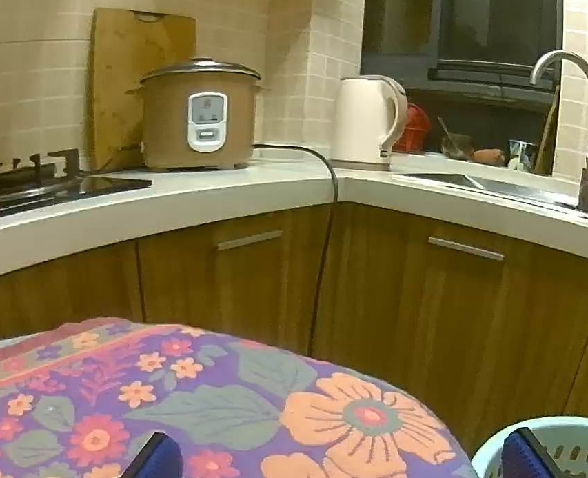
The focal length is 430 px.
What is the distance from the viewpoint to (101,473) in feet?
0.68

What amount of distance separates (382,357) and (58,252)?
2.155 feet

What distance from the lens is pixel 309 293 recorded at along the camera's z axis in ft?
2.73

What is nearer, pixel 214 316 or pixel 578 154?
pixel 214 316

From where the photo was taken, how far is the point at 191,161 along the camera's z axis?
0.85m

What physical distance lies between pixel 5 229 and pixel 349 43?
1268 mm

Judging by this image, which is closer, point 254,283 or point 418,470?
point 418,470

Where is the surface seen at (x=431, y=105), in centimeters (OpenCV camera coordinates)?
(44.3, -46.3, 132.4)

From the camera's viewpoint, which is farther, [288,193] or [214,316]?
[288,193]

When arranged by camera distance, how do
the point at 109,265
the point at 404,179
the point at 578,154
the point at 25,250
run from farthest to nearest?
the point at 578,154 > the point at 404,179 > the point at 109,265 > the point at 25,250

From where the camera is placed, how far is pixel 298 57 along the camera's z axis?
4.176 ft

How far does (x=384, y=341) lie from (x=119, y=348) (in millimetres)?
608

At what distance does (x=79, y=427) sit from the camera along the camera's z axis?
0.811 ft

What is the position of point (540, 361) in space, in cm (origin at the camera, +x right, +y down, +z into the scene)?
(42.5, 19.7, 61.9)

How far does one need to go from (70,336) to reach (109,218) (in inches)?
6.65

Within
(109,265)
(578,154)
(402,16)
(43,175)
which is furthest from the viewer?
(402,16)

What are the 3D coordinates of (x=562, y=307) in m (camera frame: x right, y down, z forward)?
(0.436, 0.097, 0.587)

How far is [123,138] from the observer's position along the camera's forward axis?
0.99 meters

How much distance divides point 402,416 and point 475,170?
42.14 inches

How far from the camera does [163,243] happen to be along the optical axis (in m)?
0.57

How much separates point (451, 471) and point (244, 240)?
51.5 centimetres

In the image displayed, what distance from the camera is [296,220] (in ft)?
2.49

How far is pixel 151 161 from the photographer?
87.8 centimetres
